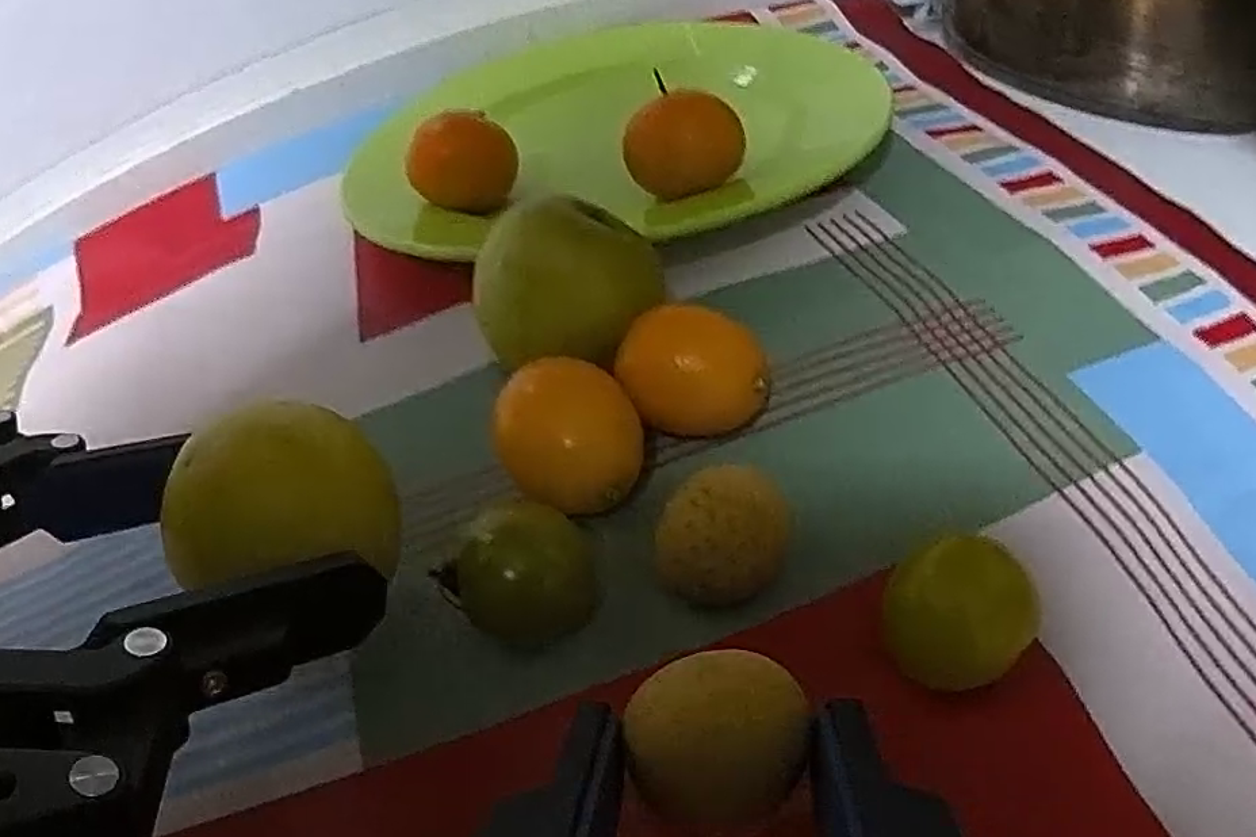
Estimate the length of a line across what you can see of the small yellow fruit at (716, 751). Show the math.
True span ≈ 2.5 cm
Opposite edges: (716, 650), (716, 824)
Span in the image = 824 − 650 = 174 px
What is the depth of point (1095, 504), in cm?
17.6
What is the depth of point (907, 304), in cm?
23.1
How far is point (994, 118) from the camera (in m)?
0.32
